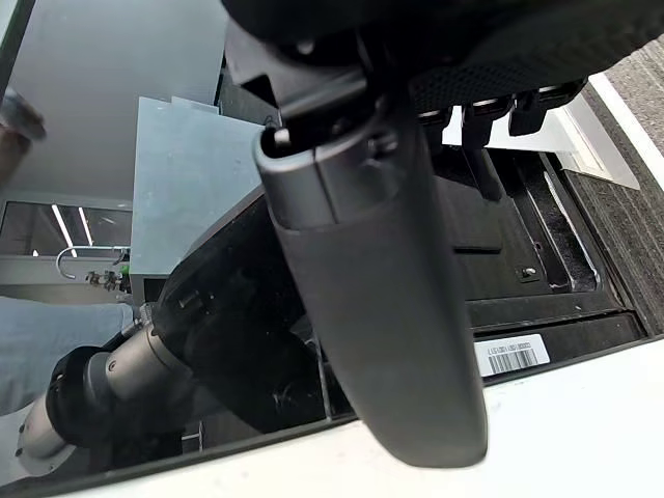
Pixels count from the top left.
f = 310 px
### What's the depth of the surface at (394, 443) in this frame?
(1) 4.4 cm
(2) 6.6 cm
(2)

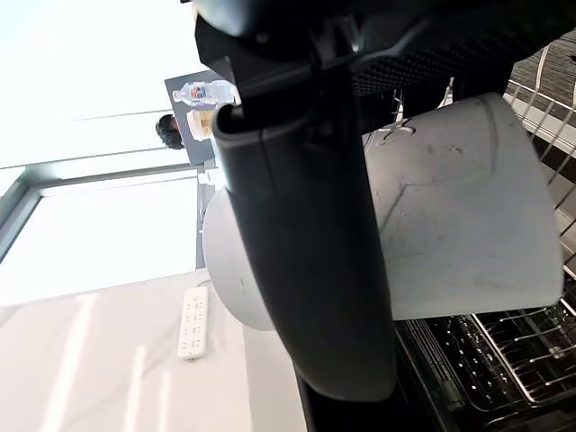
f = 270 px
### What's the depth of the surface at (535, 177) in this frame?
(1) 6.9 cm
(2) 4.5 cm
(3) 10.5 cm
(1)

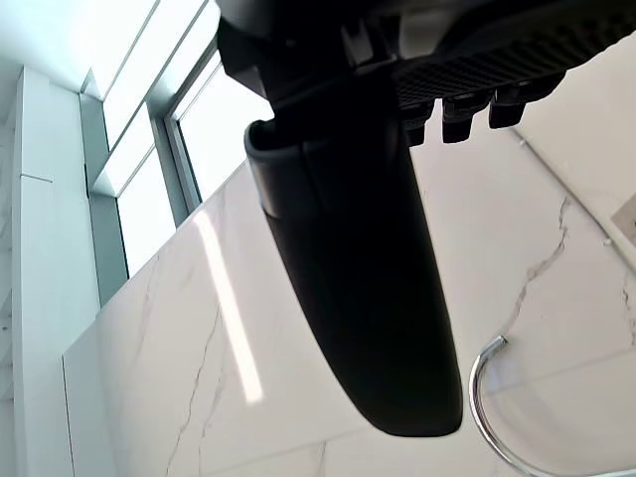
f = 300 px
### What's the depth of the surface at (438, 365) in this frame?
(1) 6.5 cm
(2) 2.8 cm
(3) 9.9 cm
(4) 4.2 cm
(1)

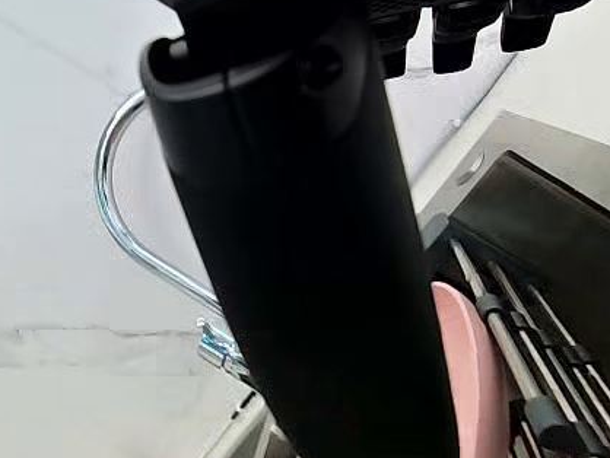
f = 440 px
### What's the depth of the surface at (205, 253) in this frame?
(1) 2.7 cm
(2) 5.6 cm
(2)

